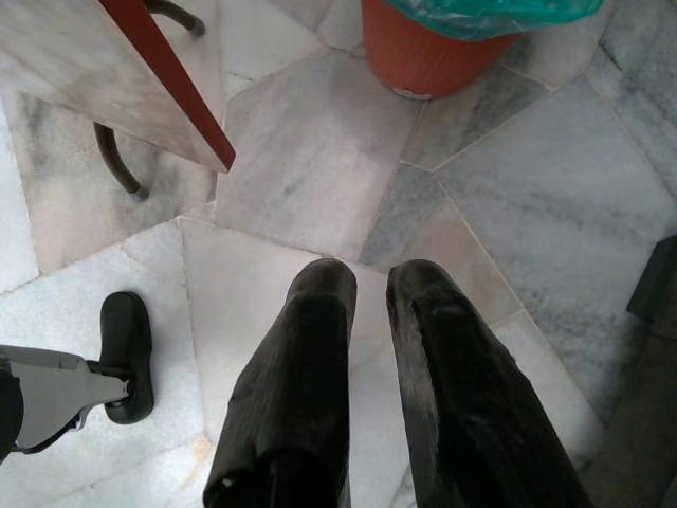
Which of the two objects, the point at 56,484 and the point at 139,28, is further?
the point at 56,484

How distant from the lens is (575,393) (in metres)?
0.655

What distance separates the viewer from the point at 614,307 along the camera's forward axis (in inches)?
26.01

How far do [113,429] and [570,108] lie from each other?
34.57 inches

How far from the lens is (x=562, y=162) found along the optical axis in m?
0.671

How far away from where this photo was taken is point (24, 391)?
1.257ft

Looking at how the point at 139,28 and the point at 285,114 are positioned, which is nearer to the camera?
the point at 139,28

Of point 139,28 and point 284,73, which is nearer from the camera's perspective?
point 139,28

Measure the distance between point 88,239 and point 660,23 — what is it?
0.982 meters

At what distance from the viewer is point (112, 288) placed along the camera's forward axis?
65.8 centimetres

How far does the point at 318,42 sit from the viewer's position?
67.9 centimetres

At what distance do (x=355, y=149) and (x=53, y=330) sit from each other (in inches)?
21.63

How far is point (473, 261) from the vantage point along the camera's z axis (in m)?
0.661

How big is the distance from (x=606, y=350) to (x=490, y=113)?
0.414 m

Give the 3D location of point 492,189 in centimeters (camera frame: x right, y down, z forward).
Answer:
(24.4, -9.6, 66.6)

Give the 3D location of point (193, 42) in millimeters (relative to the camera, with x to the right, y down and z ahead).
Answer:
(-231, -334, 677)

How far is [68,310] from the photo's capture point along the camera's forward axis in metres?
0.657

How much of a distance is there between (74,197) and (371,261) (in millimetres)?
477

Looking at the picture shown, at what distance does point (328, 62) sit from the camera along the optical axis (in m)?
0.678

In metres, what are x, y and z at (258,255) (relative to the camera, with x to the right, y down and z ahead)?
(-0.122, 0.007, 0.659)

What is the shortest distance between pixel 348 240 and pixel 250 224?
0.155 m
